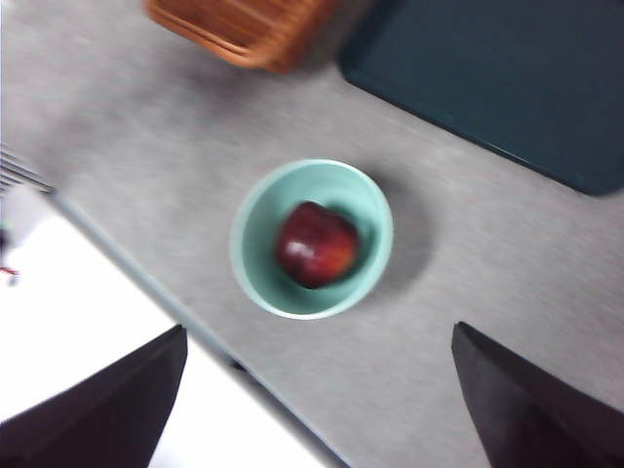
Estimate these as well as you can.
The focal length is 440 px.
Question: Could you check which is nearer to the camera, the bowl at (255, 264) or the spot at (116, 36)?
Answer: That's the bowl at (255, 264).

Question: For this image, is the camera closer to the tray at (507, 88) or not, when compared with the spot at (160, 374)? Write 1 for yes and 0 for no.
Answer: 0

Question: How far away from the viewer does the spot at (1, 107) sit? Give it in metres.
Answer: It's 0.563 m away.

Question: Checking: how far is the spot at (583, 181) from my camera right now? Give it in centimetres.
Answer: The spot at (583, 181) sits about 31.2 cm away.

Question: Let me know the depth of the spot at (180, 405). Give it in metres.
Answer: It's 0.368 m away.

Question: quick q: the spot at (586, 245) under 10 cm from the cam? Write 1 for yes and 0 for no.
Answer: 0

